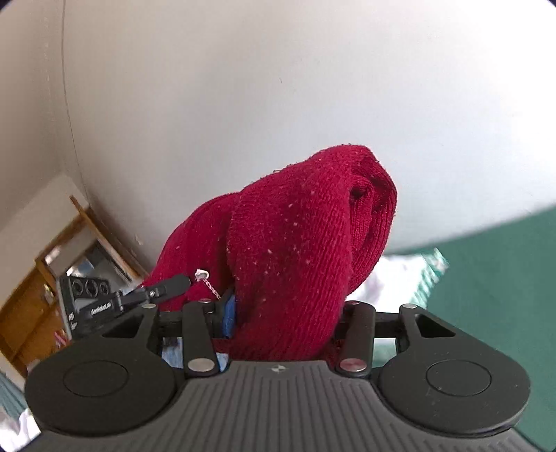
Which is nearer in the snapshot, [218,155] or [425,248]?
[425,248]

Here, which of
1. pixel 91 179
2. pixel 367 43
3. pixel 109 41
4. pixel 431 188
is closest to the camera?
pixel 367 43

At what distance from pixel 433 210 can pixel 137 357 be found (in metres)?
0.459

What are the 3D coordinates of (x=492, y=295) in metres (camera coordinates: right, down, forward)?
(0.305, 0.096, 0.278)

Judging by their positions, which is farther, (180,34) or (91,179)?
(91,179)

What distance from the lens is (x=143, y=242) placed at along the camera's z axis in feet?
4.083

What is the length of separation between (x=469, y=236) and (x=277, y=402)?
0.475m

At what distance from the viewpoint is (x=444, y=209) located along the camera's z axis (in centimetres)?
38.2

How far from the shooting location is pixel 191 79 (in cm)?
47.3

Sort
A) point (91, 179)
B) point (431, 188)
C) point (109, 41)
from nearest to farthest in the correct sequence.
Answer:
1. point (431, 188)
2. point (109, 41)
3. point (91, 179)

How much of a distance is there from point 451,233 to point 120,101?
959mm

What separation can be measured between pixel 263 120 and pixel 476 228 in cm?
44.0

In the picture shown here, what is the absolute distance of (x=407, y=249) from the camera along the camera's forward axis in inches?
18.62

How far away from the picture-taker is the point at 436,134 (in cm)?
31.6

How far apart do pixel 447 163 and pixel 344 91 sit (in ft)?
0.637

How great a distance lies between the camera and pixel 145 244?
123.8 centimetres

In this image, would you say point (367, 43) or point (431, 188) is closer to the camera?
point (367, 43)

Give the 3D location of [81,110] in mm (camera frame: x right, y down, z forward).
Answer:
(-906, -534, 811)

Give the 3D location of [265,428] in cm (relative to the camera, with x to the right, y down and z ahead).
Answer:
(-0.3, 3.7, 3.8)

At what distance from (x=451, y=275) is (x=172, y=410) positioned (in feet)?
1.496

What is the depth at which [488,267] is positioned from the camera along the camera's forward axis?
31.8 cm

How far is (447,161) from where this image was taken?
13.03 inches

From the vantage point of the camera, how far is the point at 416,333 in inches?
2.67
